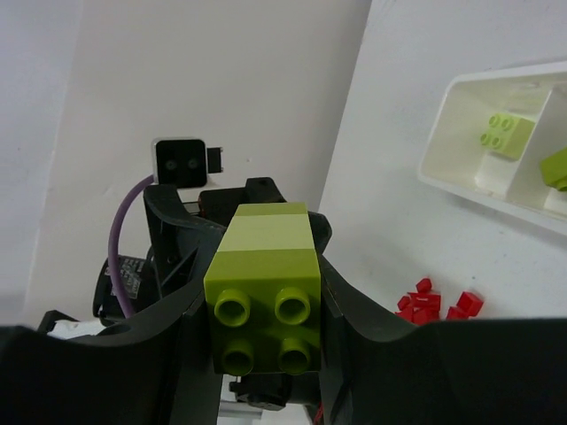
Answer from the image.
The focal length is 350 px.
From the tray near (447, 133) to the spot at pixel (511, 12) it is one hundred forty-six millimetres.
The distance between the lens and the green brick near (266, 257) is one hundred five millimetres.
The tray near (447, 133) has a depth from the camera of three hundred twenty-three millimetres.
The range from the camera to the spot at pixel (211, 231) is one hundred seventy-two millimetres.
The spot at pixel (399, 117) is more remote from the camera than the spot at pixel (157, 189) by two hundred fifty-nine millimetres.
